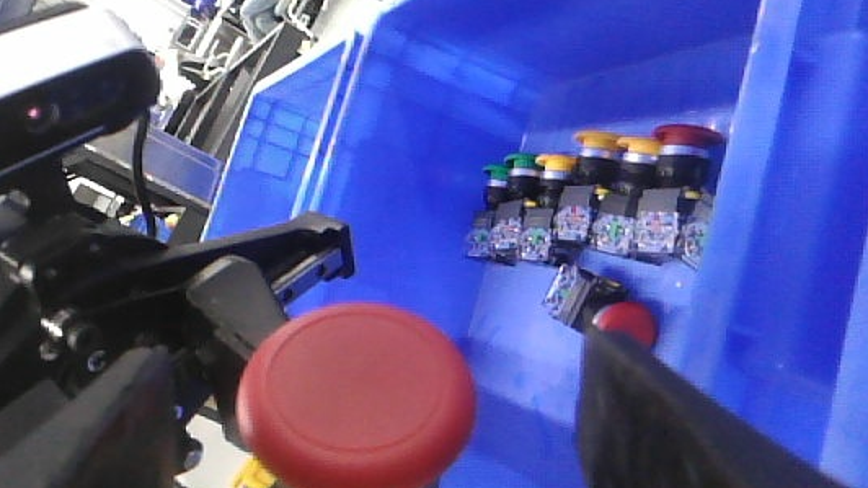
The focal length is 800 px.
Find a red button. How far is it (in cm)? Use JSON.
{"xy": [358, 397], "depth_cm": 12.4}
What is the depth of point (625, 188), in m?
0.473
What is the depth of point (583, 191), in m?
0.514
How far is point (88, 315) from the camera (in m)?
0.193
